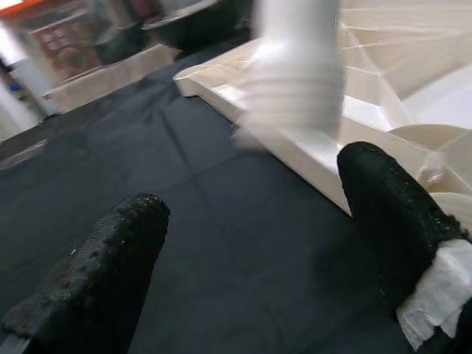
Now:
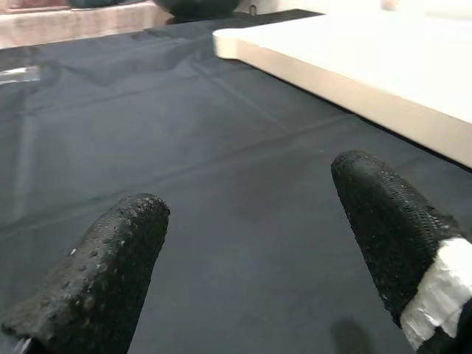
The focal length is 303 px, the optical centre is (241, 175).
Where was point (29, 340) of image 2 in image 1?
on the gripper
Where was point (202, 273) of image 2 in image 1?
hidden
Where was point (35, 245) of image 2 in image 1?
out of view
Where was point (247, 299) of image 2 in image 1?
out of view
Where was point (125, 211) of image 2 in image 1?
on the gripper
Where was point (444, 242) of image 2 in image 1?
on the gripper
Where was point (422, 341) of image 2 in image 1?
on the gripper
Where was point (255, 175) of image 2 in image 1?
hidden
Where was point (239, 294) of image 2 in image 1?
out of view
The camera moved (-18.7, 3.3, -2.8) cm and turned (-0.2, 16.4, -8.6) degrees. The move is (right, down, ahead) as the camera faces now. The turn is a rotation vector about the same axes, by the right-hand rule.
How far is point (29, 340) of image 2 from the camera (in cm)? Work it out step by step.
Same point in image 1: it moves with the camera, so can't triangulate
Estimated depth ≈ 5.1 cm
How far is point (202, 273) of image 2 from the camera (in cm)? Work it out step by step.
Same point in image 1: hidden, so can't triangulate
Estimated depth ≈ 19.3 cm
